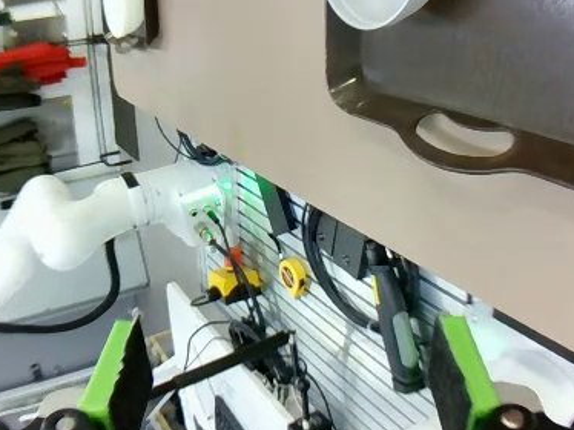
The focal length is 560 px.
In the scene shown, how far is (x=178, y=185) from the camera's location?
1089 mm

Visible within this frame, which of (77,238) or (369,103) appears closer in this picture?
(369,103)

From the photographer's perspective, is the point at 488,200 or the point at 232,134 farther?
the point at 232,134

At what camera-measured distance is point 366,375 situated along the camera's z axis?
0.859m

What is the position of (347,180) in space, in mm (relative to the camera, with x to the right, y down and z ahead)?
(58, -33, 534)

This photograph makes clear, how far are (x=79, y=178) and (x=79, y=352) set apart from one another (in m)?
1.638

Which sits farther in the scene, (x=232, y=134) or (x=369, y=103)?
(x=232, y=134)

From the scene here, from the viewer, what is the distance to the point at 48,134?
4165 millimetres

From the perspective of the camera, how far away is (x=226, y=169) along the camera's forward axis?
1082mm

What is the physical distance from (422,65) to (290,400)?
2.605 ft

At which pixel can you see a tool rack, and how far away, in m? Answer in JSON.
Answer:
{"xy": [319, 307], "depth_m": 0.930}

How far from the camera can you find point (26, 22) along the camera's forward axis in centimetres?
359.9

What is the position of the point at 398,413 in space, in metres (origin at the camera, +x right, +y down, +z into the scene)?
(0.170, 0.305, 0.807)

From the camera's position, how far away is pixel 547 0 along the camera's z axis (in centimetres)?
29.8

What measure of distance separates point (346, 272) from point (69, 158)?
157.23 inches

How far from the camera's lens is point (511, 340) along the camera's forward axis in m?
0.567

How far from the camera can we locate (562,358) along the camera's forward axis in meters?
0.507

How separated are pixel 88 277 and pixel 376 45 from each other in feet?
15.365
